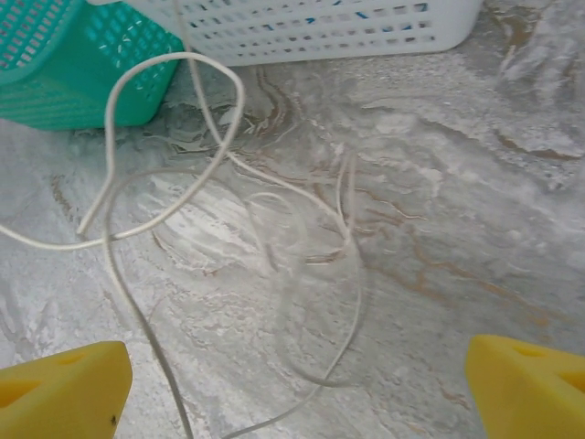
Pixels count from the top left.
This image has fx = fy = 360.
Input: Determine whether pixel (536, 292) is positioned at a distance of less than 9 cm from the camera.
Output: no
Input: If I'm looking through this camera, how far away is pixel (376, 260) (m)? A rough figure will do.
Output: Pixel (376, 260) appears at a camera distance of 0.19 m.
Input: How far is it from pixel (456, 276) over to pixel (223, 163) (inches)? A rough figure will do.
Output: The estimated distance from pixel (223, 163) to pixel (456, 276) is 7 in.
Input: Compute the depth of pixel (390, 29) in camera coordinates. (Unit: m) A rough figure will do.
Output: The range from the camera to pixel (390, 29) is 0.20 m.
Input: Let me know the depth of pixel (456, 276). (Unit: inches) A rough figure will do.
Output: The camera sees pixel (456, 276) at a depth of 7 in.
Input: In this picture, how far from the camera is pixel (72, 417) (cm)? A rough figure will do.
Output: The camera is separated from pixel (72, 417) by 7 cm.
